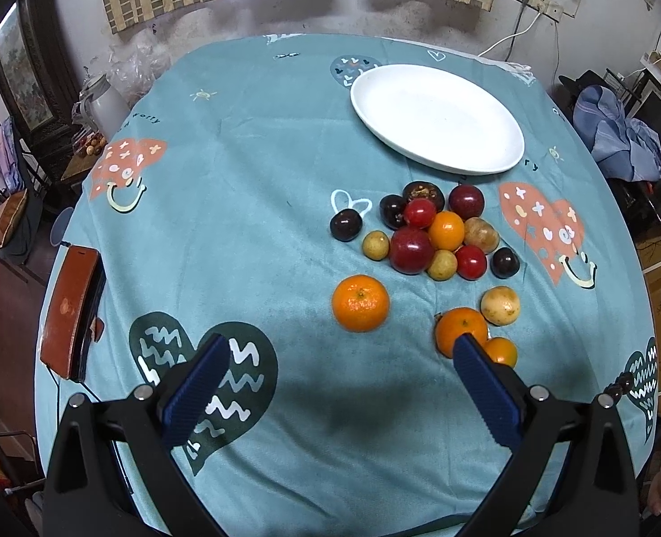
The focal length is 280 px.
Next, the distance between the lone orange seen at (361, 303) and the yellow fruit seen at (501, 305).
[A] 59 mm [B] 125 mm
[B] 125 mm
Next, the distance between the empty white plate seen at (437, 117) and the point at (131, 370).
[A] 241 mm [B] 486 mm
[B] 486 mm
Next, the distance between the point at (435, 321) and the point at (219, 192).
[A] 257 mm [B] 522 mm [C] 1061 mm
[A] 257 mm
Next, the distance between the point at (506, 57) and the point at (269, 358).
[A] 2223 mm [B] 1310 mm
[B] 1310 mm
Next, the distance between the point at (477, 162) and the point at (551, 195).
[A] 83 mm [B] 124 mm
[B] 124 mm
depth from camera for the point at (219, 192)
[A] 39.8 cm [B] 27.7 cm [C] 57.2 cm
[B] 27.7 cm
